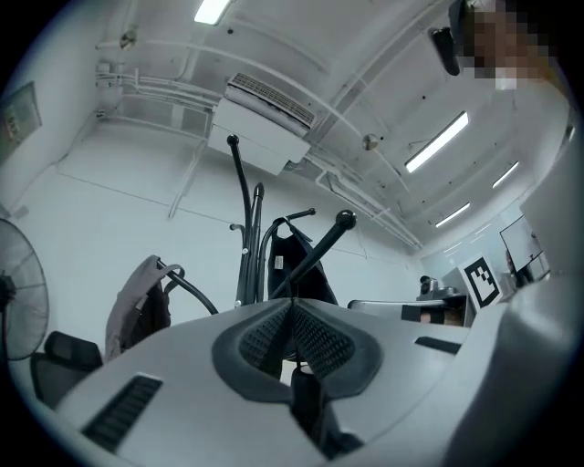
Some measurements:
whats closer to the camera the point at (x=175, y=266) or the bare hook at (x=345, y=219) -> the bare hook at (x=345, y=219)
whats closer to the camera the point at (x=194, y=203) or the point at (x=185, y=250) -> the point at (x=185, y=250)
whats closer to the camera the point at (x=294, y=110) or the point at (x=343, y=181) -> the point at (x=294, y=110)
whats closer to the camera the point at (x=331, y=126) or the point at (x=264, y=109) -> the point at (x=264, y=109)
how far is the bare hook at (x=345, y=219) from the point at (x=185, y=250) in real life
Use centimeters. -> 111.5 cm
